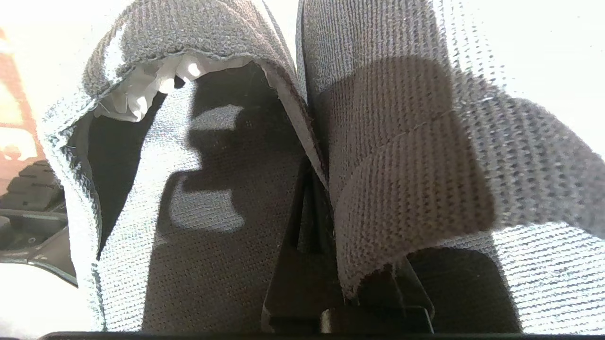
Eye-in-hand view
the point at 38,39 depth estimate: 0.411 m
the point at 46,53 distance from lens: 0.418 m
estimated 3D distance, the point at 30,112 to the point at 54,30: 0.129 m
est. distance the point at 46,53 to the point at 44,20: 0.043 m
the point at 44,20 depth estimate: 0.403 m
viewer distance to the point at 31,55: 0.419 m
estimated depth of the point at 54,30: 0.407 m
